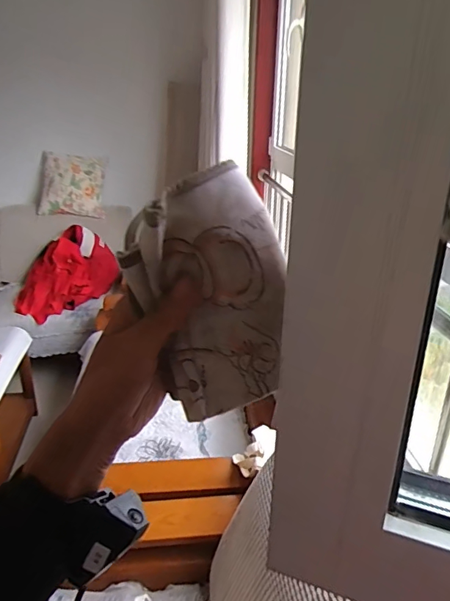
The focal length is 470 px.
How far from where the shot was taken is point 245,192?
0.287m

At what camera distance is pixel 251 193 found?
29.2cm

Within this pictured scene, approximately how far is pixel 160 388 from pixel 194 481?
44.54 inches

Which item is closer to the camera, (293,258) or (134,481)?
(293,258)

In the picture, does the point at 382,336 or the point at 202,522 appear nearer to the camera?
the point at 382,336

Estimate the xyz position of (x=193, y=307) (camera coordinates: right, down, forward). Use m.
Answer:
(-0.021, 0.004, 0.308)

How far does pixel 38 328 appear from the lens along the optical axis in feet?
8.681

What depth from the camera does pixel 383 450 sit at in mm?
265

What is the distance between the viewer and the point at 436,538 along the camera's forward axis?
0.289m

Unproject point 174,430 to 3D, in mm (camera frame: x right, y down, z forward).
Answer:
(-187, 477, 1719)

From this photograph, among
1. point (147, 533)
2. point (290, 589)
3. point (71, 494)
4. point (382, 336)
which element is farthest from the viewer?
point (147, 533)

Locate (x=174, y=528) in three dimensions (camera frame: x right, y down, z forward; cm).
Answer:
(-12.7, 57.5, 118.9)

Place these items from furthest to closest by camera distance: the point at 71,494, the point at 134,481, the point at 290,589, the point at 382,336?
the point at 134,481
the point at 290,589
the point at 71,494
the point at 382,336

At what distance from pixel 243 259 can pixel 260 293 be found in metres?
0.026

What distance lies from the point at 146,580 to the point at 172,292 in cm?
112.3

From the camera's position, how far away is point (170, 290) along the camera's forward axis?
29.8 cm

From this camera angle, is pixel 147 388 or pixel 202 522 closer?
pixel 147 388

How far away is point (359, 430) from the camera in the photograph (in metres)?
0.265

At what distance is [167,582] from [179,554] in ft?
0.240

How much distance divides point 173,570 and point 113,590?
152 mm

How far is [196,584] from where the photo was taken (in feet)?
3.863

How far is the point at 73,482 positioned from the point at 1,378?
1775 millimetres

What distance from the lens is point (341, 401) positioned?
267 mm
